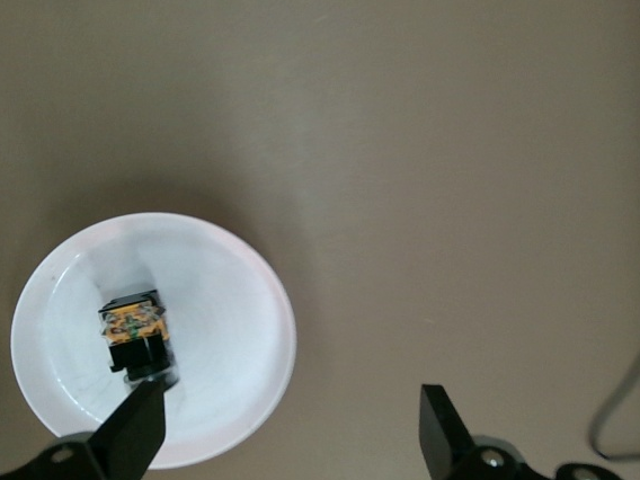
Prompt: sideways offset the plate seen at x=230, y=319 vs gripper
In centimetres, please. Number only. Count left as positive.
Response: 5.6

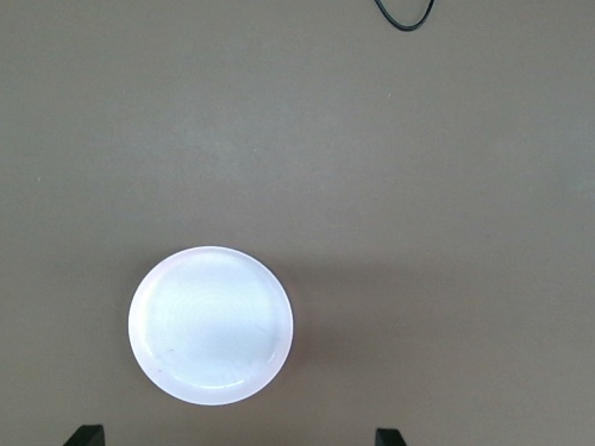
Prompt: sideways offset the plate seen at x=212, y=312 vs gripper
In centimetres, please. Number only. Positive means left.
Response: 5.7

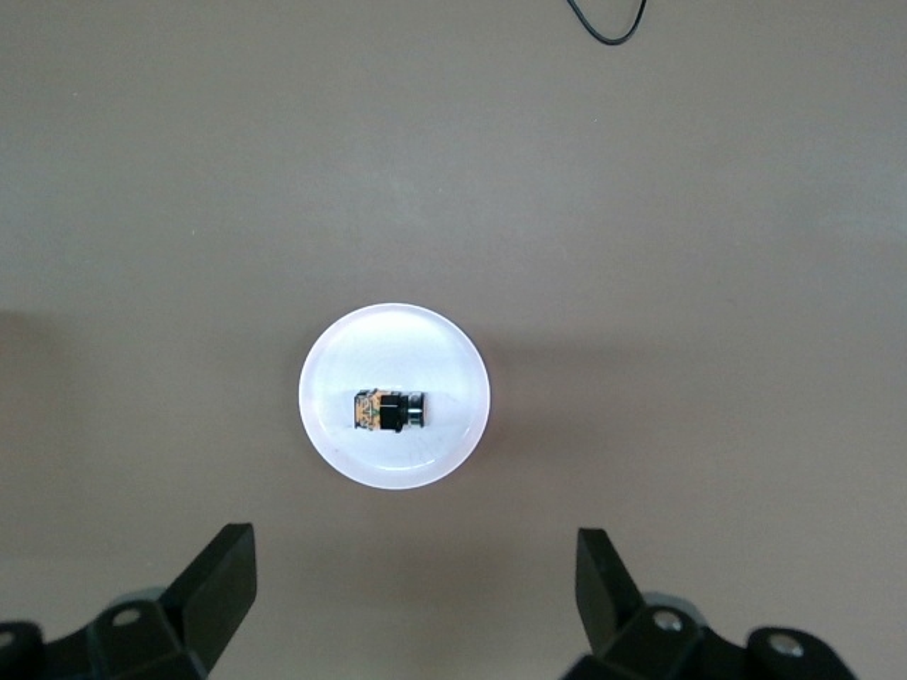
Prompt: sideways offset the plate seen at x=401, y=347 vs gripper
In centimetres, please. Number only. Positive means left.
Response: 3.9

